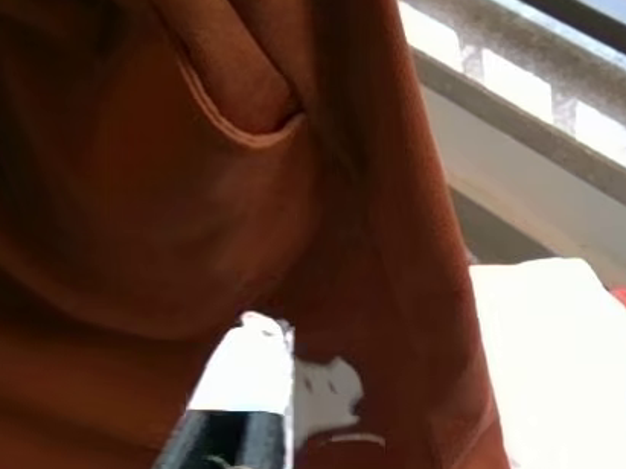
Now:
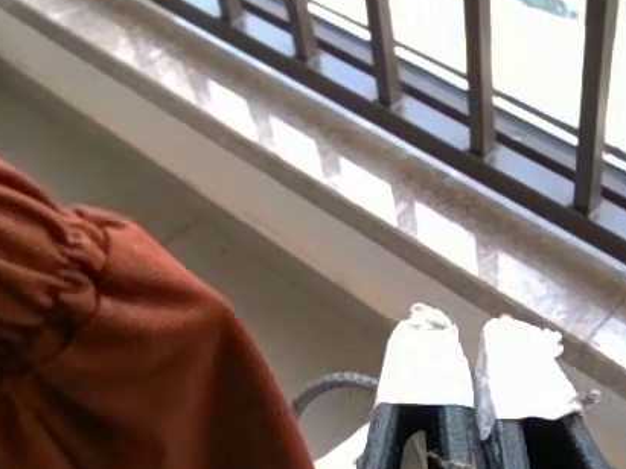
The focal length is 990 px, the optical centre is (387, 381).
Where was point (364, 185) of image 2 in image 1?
[425, 28]
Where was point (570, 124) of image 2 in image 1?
out of view
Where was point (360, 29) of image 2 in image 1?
out of view
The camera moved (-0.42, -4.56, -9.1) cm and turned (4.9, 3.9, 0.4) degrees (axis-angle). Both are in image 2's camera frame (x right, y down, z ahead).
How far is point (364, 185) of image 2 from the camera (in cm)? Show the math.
Same point in image 1: (425, 28)
Lens distortion: small
With the camera's turn undone = (425, 28) rotated by (-4.9, -3.9, -0.4) degrees = (355, 121)
Shift in y = 121 - 185 = -64 px
Pixels from centre = 121 - 381 = -260 px
Depth = (focal length * move down - pixels from centre * move ahead) / shift = (990 * (-4.56) - (-260) * (-9.1)) / (-64) = (-4514.4 - 2366) / (-64) = -6880.4 / (-64) = 107.5 cm
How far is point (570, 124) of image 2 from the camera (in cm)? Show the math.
Same point in image 1: out of view, so can't triangulate
Depth by eye: about 95.4 cm
